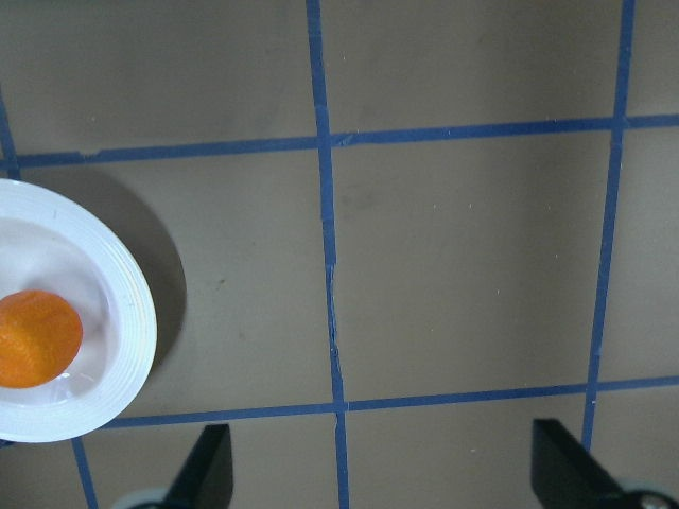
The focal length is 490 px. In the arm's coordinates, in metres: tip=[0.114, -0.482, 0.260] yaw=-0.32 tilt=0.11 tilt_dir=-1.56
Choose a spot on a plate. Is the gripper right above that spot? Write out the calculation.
Plate: at (57, 249)
Where the gripper would land: (344, 256)
Offset right in the image: about -0.228 m
Offset up in the image: about 0.017 m
Image right, in the arm's axes = (cos(yaw), sin(yaw)) = (cos(-0.32), sin(-0.32)) = (0.949, -0.315)
Image up, in the arm's axes = (-sin(yaw), cos(yaw)) = (0.315, 0.949)
Move = offset right * image right + offset up * image up = -0.228 * (0.949, -0.315) + 0.017 * (0.315, 0.949) = (-0.211, 0.088) m
Goal = tip + move = (0.114, -0.482) + (-0.211, 0.088) = (-0.097, -0.394) m
Length of the move = sqrt((-0.211)^2 + 0.088^2) = 0.229 m
Lined up (within 0.02 m)? 0.229 >= 0.02, so no
